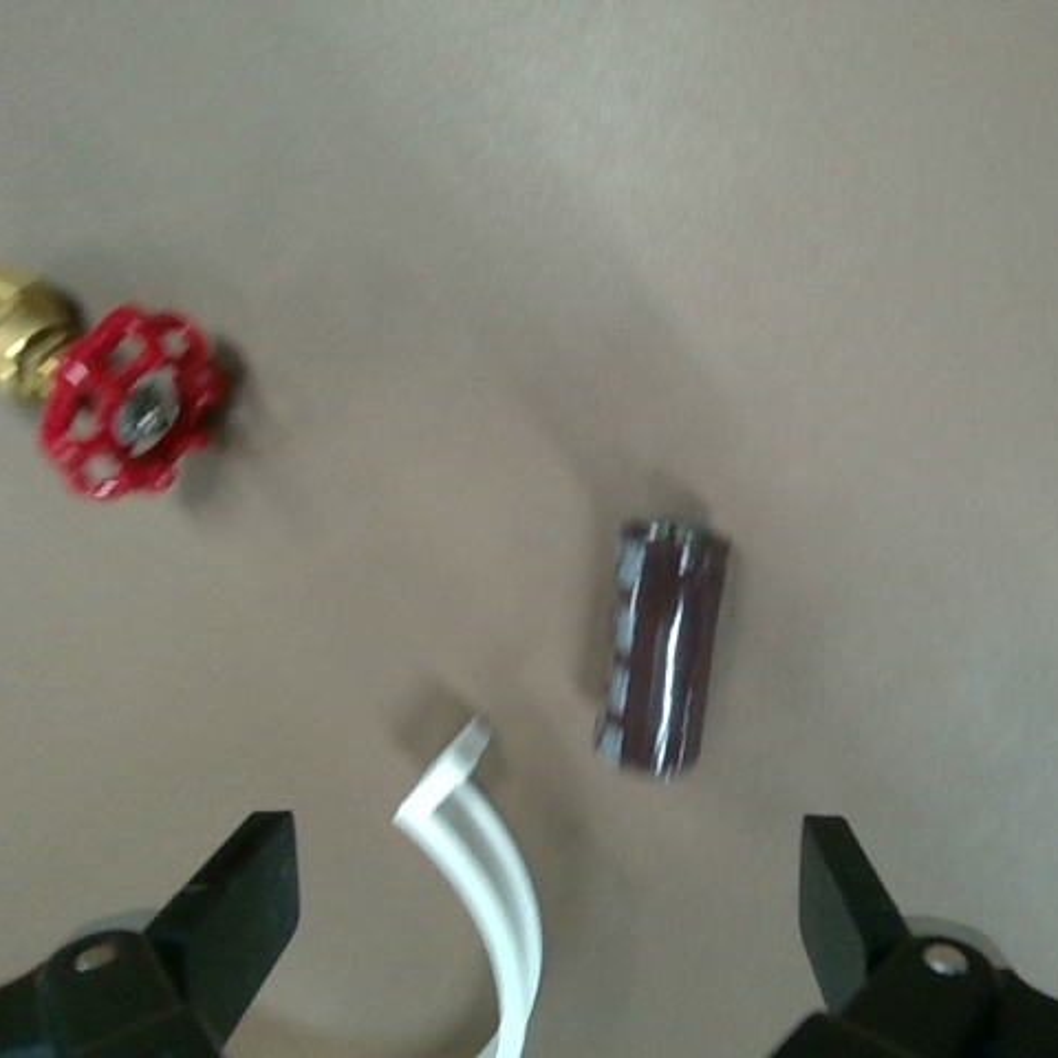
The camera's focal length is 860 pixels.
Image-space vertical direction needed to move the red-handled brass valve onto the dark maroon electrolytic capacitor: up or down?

Down.

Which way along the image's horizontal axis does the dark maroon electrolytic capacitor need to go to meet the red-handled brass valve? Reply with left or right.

Left.

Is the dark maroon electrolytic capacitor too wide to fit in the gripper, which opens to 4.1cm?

Nope.

